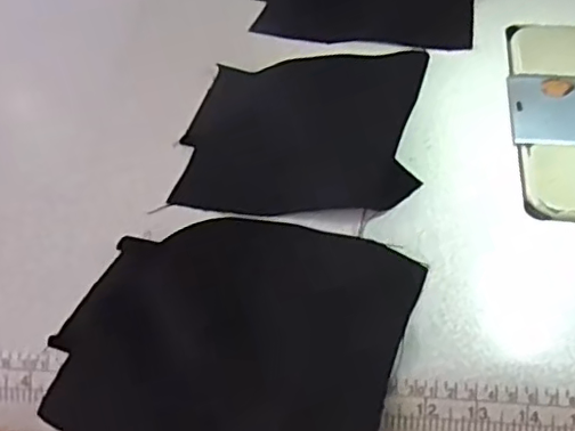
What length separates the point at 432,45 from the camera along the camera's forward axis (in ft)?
1.526

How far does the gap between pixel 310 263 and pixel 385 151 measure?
89mm

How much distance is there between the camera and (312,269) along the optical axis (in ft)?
1.242

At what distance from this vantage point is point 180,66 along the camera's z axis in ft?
1.528

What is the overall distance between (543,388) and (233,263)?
0.177m

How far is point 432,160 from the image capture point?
40.9 centimetres

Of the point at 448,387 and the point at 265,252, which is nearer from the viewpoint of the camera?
the point at 448,387

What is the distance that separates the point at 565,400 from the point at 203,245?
0.684 ft

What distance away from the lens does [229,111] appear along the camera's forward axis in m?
0.440

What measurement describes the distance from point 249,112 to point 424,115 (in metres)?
0.116

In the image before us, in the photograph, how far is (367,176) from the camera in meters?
0.401

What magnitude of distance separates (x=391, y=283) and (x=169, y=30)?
0.824 ft

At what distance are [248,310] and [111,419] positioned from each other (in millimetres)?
86

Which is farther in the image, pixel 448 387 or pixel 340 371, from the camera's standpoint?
pixel 340 371

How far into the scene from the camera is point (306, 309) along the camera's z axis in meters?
0.373

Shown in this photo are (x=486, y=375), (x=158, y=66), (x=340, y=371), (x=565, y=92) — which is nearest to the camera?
(x=486, y=375)

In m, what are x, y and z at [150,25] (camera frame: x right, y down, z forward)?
(-0.099, -0.139, 0.491)

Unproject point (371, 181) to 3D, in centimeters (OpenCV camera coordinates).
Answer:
(5.2, -2.1, 39.9)

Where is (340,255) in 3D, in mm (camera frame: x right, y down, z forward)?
(31, 23, 381)

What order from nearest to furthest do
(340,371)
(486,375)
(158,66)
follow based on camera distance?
(486,375), (340,371), (158,66)

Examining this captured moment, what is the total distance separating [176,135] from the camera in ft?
1.425

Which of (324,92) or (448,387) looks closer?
(448,387)

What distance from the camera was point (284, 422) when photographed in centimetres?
34.9
